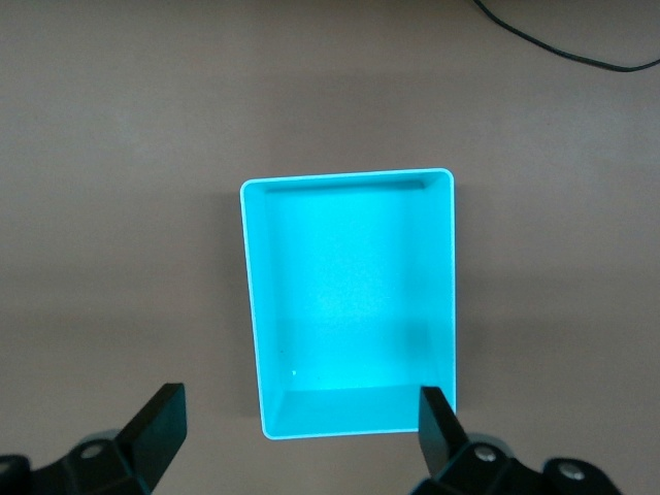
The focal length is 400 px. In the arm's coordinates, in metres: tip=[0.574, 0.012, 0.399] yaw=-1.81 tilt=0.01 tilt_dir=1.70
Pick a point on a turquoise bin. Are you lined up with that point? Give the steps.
Turquoise bin: at (349, 252)
Where the gripper would land: (325, 257)
Offset right in the picture ≈ 0.032 m
Offset up in the picture ≈ 0.007 m
Picture right, in the arm's axes = (cos(yaw), sin(yaw)) = (cos(-1.81), sin(-1.81)) = (-0.237, -0.972)
Picture up, in the arm's axes = (-sin(yaw), cos(yaw)) = (0.972, -0.237)
Move = offset right × picture right + offset up × picture up = 0.032 × (-0.237, -0.972) + 0.007 × (0.972, -0.237) = (-0.001, -0.033) m
Goal = tip + move = (0.574, 0.012) + (-0.001, -0.033) = (0.573, -0.021) m
Length of the move = √((-0.001)² + (-0.033)²) = 0.033 m
Lined up (within 0.02 m)? 0.033 ≥ 0.02, so no
